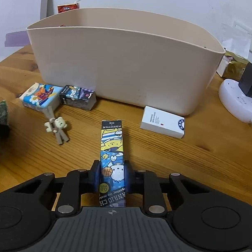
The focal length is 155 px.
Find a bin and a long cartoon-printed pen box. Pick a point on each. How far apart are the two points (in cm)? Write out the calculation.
Bin: pixel (126, 66), depth ≈ 16.9 cm
Long cartoon-printed pen box: pixel (112, 148), depth ≈ 13.8 cm
Difference across the image ≈ 9.2 cm
Depth difference = 16.9 - 13.8 = 3.1 cm
Distance = √(difference across the image² + depth difference²) = √(9.2² + 3.1²) = 9.7 cm
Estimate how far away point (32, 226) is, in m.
0.043
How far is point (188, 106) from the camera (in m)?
0.193
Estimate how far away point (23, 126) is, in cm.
20.4
